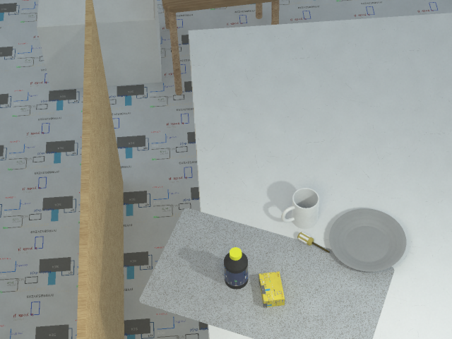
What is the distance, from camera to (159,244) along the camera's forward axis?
353.2cm

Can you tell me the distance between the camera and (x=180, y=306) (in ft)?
8.246

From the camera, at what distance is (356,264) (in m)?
2.562

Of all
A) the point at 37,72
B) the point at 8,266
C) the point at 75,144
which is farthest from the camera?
the point at 37,72

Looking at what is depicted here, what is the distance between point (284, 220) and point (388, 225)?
27.3 centimetres

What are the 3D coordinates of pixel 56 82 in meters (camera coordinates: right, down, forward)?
(-0.665, -0.340, 3.982)

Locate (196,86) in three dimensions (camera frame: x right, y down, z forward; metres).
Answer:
(-0.086, -0.245, 2.988)

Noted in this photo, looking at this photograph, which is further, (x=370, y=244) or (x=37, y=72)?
(x=37, y=72)

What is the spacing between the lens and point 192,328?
331.9cm

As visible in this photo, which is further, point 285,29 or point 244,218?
point 285,29

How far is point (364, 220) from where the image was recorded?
2.653 metres

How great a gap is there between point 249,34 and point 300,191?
69.0 cm

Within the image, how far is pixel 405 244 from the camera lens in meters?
2.586

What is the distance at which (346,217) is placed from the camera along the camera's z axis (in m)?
2.649

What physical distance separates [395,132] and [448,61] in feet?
1.102

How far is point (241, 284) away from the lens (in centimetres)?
253.0

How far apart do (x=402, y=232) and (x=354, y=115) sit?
0.437m

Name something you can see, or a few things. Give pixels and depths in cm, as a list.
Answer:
- bottle [236,269]: 247.5 cm
- screwdriver [308,240]: 260.4 cm
